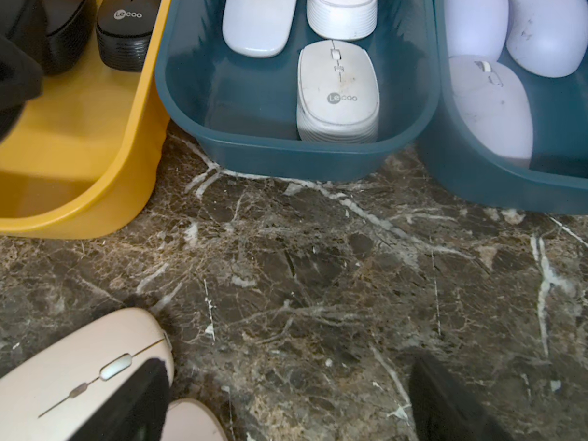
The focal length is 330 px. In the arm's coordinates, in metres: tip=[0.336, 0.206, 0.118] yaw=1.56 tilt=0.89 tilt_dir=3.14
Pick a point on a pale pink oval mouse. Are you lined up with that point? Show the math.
Pale pink oval mouse: pixel (53, 391)
Spot straight below the gripper: (291, 361)
Gap right in the picture ~ -0.120 m
Gap up in the picture ~ -0.012 m
Picture right, in the arm's axes = (cos(yaw), sin(yaw)) = (cos(1.56), sin(1.56)) = (0.011, 1.000)
Picture up, in the arm's axes = (-sin(yaw), cos(yaw)) = (-1.000, 0.011)
Move = gap right * picture right + gap up * picture up = -0.120 * (0.011, 1.000) + (-0.012) * (-1.000, 0.011) = (0.011, -0.120) m
Target = tip + move = (0.336, 0.206) + (0.011, -0.120) = (0.347, 0.086) m
Distance to move = sqrt(0.011**2 + (-0.120)**2) = 0.121 m
Lined up (within 0.02 m)? 0.121 >= 0.02, so no
